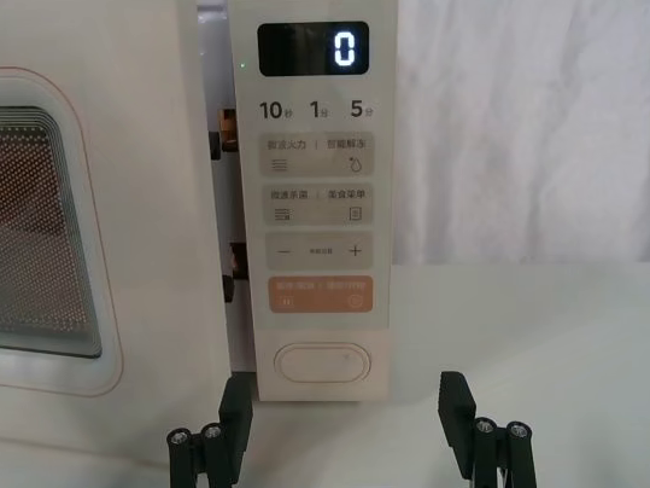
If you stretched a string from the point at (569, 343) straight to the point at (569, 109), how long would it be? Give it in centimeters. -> 31.4 centimeters.
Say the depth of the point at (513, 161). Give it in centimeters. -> 58.0 centimeters.
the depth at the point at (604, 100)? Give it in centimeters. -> 55.4 centimeters.
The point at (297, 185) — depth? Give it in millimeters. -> 246 millimeters.
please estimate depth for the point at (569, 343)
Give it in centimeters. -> 37.9 centimeters.
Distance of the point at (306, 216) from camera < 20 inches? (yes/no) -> Yes.
